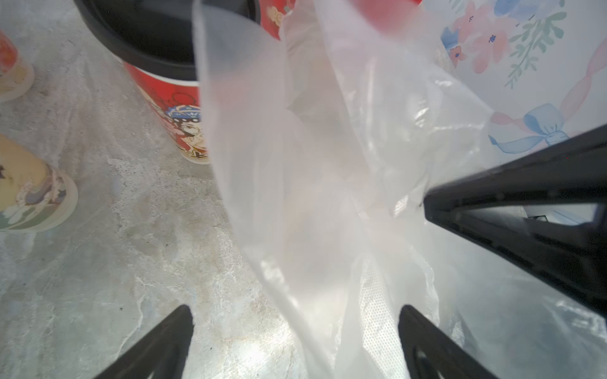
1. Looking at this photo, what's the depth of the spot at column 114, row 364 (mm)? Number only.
63
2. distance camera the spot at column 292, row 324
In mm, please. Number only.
250
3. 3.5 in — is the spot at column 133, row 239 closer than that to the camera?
No
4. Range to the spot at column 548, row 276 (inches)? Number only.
3.5
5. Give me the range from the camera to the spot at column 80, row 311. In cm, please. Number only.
19.5
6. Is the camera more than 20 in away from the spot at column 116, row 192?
No
